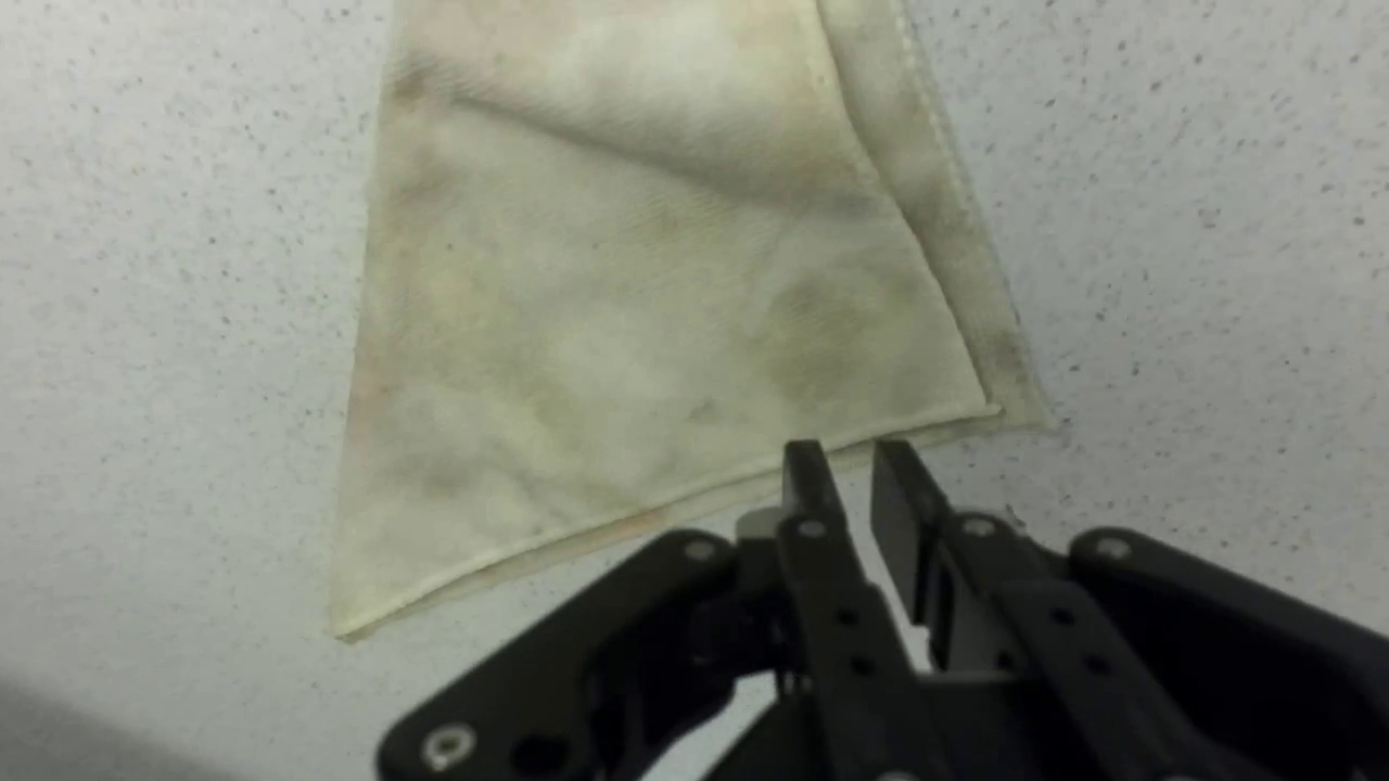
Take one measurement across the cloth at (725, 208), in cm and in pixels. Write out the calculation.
True span ~ 18.7 cm
Endpoints: (360, 321), (946, 140)
Apparent span = sqrt((946 - 360)**2 + (321 - 140)**2) = 613 px
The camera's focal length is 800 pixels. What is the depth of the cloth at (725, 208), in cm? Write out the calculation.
Depth = focal length * true span / apparent span = 800 * 18.7 / 613 = 24.4 cm
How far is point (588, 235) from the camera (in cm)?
23.4
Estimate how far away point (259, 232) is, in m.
0.249
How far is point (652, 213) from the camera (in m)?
0.228
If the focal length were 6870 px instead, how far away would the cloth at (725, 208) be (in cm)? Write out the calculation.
Depth = focal length * true span / apparent span = 6870 * 18.7 / 613 = 209.6 cm
